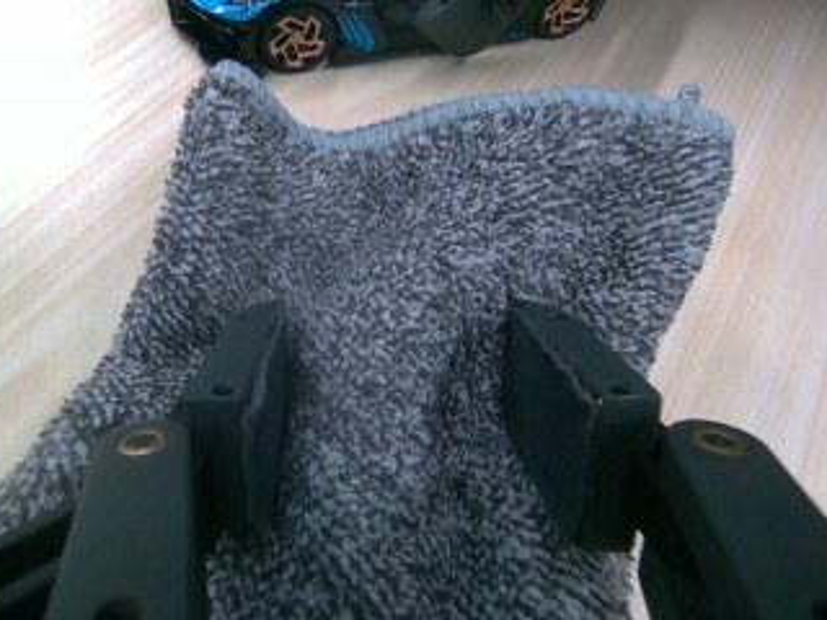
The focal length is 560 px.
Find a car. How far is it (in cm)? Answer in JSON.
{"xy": [280, 34], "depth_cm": 16.0}
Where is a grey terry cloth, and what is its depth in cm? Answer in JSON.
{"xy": [538, 197], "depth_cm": 9.8}
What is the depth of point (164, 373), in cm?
9.5
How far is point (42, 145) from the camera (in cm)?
15.1
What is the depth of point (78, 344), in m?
0.125
